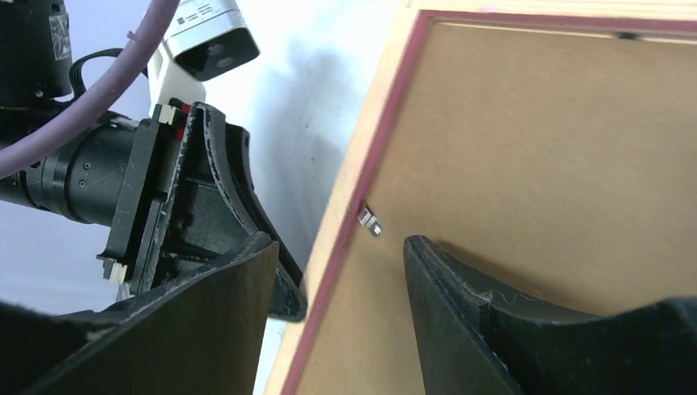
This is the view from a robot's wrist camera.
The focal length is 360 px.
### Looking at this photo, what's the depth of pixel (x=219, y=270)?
It's roughly 0.099m from the lens.

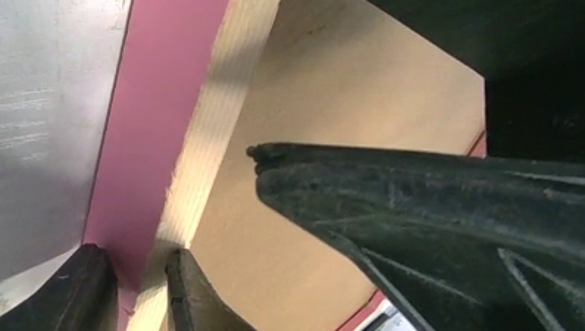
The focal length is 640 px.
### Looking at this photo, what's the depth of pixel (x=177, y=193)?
It's roughly 0.127m from the lens.

